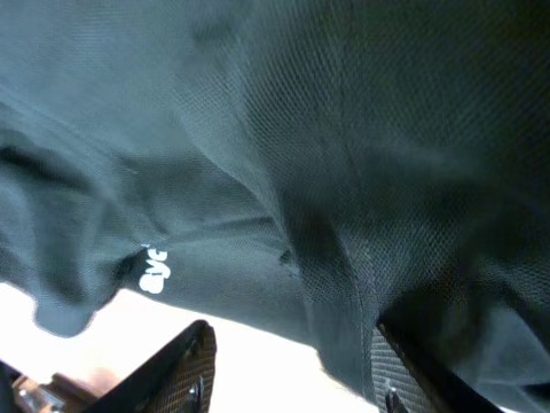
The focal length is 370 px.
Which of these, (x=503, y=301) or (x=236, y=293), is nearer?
(x=503, y=301)

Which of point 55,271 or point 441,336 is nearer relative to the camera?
point 441,336

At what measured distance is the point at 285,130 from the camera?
8.4 centimetres

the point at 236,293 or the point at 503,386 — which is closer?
the point at 503,386

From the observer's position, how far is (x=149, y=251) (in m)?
0.175

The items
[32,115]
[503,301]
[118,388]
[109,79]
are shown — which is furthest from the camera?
[32,115]

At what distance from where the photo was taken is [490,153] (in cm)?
7.2

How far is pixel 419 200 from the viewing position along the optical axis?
85 millimetres

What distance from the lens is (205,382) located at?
89 mm

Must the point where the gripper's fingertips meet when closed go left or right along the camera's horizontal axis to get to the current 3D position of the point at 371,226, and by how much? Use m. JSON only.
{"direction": "right", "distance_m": 0.020}

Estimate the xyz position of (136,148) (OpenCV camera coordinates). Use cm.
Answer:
(-4.8, -2.0, 13.1)

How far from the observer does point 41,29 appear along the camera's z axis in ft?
0.373

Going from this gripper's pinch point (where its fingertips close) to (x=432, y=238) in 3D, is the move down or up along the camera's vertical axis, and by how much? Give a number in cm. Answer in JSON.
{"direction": "up", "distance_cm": 2.7}

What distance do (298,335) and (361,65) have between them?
0.375ft

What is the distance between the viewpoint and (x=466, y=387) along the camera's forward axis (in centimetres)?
5.9

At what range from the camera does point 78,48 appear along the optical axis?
10.9 cm

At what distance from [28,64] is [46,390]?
44.1 cm

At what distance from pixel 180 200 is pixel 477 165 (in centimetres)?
9.1

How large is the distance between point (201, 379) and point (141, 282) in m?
0.109

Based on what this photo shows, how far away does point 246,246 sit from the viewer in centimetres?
14.2

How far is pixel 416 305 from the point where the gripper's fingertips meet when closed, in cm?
3.5

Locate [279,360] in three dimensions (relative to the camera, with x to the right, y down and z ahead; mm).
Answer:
(2, 79, 191)

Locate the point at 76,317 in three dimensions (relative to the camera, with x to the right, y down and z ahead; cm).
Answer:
(-7.9, 4.4, 15.2)

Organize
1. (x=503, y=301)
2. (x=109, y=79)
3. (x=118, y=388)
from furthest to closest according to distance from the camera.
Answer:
(x=109, y=79) → (x=503, y=301) → (x=118, y=388)

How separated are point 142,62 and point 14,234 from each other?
0.111m

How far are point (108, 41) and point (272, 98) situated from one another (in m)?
0.054

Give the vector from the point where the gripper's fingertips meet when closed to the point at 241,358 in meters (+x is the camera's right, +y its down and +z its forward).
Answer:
(-0.023, 0.050, 0.114)
